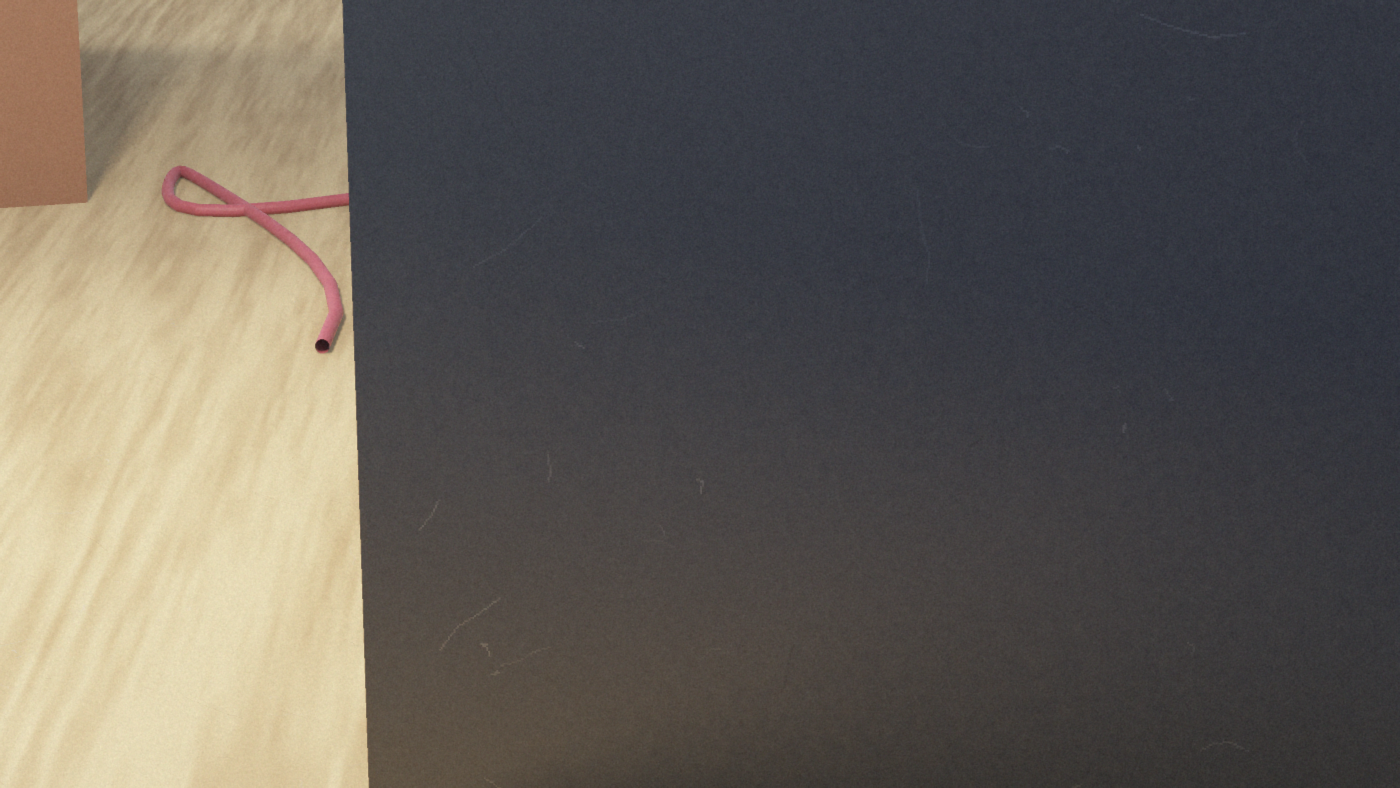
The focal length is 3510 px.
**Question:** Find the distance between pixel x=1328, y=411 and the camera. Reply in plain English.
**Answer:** Maybe 0.595 meters.

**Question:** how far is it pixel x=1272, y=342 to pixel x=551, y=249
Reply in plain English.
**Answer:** Around 0.125 meters.

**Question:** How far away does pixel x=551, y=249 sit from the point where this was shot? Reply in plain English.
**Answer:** Maybe 0.611 meters.

